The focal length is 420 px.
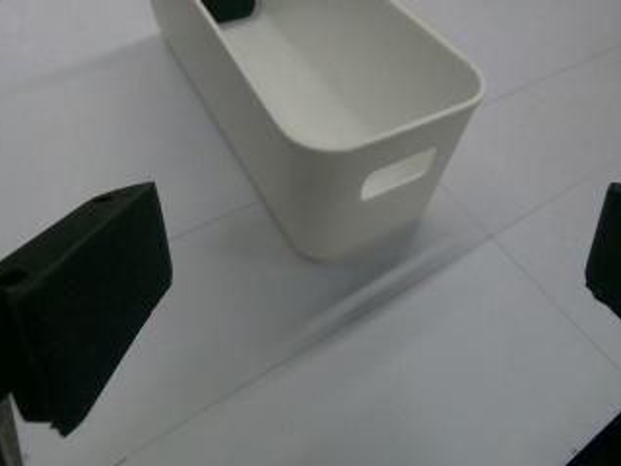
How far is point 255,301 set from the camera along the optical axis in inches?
8.71

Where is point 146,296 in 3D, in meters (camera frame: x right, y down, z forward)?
(-0.031, 0.012, 0.085)

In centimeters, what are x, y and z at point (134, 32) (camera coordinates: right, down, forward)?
(-14.2, -16.4, 35.6)

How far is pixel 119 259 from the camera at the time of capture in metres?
0.077

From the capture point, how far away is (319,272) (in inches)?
9.10

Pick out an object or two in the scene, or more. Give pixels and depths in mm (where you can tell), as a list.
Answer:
- bin (328,117): 298 mm
- case (229,6)

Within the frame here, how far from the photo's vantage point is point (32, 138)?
0.932 feet

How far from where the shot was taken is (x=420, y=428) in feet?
0.612

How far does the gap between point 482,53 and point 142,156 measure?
287 mm

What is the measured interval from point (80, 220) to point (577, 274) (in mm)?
250

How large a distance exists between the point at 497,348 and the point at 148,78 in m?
0.298

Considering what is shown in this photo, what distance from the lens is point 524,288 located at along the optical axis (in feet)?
0.741

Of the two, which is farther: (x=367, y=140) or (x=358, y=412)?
(x=358, y=412)

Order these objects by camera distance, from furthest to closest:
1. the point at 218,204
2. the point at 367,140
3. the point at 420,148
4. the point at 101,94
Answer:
the point at 101,94 → the point at 218,204 → the point at 420,148 → the point at 367,140

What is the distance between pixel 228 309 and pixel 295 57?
0.215 metres

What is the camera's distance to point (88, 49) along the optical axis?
1.116 ft

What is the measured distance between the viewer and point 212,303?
0.221 metres
